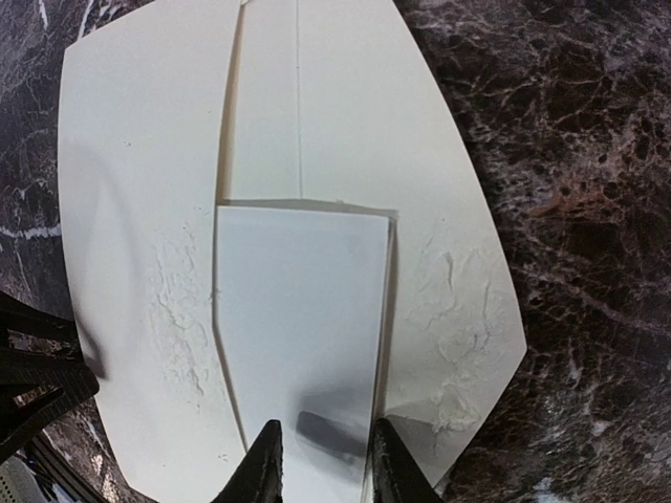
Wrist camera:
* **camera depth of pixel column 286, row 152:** 9.0 cm
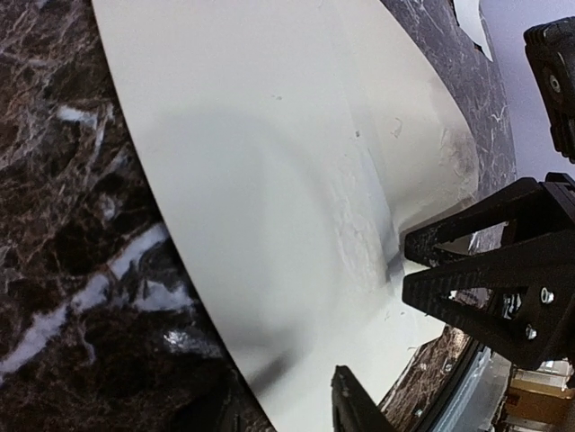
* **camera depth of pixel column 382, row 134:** 14.2 cm
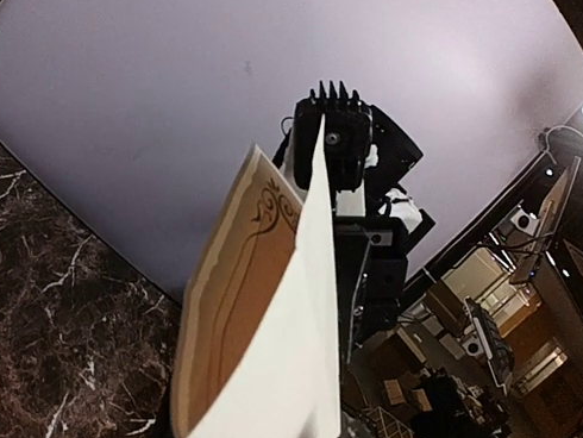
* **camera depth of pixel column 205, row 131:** 68.4 cm
